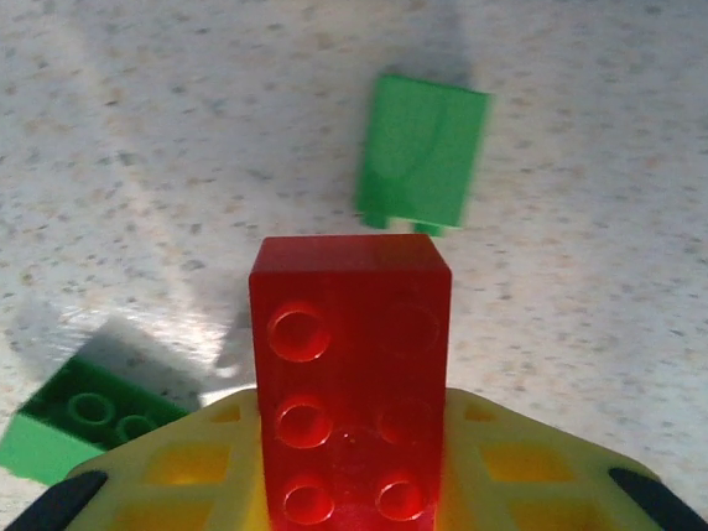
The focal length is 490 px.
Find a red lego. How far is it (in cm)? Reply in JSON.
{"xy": [352, 308], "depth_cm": 7.5}
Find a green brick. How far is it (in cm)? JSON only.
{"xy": [86, 412], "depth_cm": 14.7}
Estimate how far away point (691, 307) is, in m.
0.17
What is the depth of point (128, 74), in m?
0.14
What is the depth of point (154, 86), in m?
0.14
